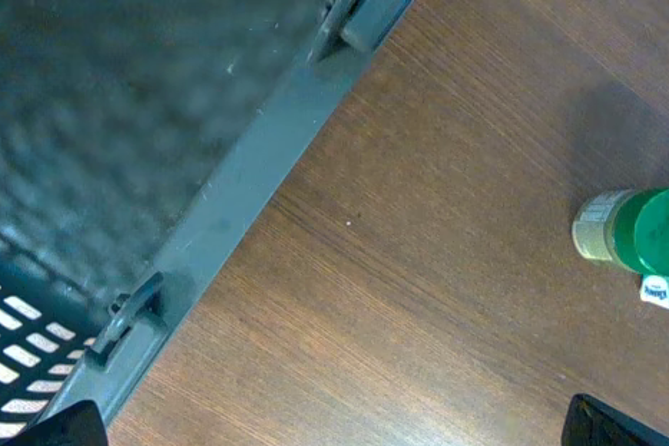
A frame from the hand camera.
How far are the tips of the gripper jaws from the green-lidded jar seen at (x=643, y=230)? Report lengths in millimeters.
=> 335 millimeters away.
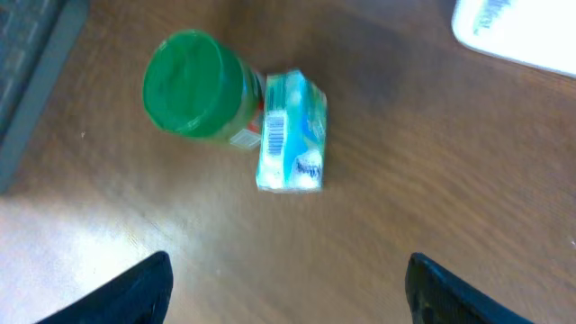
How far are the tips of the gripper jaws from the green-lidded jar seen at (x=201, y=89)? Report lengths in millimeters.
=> 123 millimeters away.
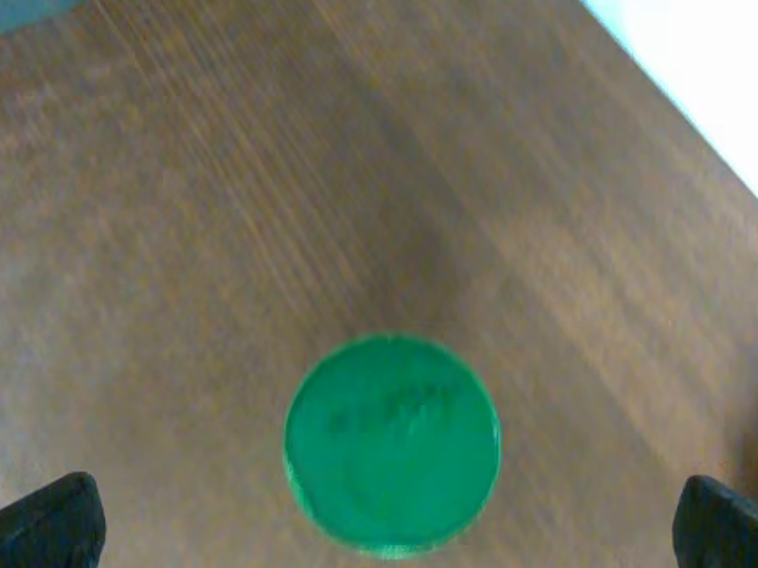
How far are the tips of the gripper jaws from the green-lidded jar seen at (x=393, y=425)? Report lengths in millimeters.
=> 78 millimeters away.
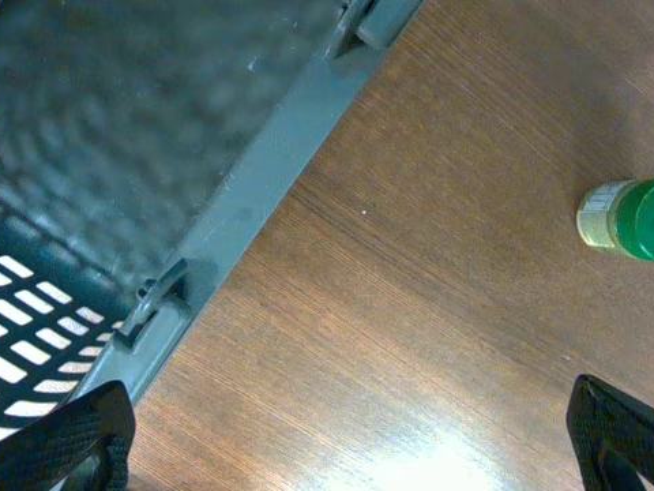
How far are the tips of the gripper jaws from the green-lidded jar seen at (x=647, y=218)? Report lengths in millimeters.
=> 336 millimeters away.
